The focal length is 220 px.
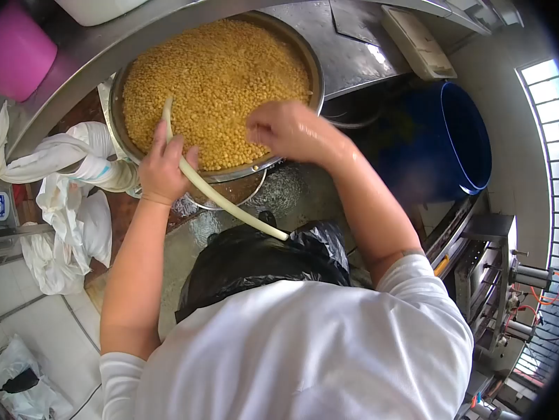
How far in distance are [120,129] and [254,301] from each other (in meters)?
0.436

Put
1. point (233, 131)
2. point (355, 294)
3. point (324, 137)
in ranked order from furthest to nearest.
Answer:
point (233, 131) > point (324, 137) > point (355, 294)

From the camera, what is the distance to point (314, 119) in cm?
27.4

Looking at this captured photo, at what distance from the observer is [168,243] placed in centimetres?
129.6

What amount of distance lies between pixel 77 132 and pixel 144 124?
0.967 metres

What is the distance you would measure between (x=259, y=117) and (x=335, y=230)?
45.0 cm

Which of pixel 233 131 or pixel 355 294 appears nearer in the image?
pixel 355 294

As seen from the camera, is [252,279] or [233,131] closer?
[252,279]

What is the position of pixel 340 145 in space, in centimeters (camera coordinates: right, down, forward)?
(8.5, -8.9, 28.3)

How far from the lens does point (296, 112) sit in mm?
268

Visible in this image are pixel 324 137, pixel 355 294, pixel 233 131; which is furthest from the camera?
pixel 233 131

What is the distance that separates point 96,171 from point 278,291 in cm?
38.5

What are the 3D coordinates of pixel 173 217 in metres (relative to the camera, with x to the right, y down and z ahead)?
(-0.626, 0.045, 1.171)

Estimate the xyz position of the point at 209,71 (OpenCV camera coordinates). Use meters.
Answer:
(-0.148, -0.310, 0.389)

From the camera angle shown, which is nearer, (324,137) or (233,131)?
(324,137)

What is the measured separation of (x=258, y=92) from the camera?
1.348 feet

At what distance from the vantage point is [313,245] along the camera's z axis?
493mm

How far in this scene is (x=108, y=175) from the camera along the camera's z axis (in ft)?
1.082

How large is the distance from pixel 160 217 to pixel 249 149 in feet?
0.690

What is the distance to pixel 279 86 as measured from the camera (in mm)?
423

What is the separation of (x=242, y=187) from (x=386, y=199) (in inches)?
26.45

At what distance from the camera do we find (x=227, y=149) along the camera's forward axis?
0.398m

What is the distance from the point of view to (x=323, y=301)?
225 mm
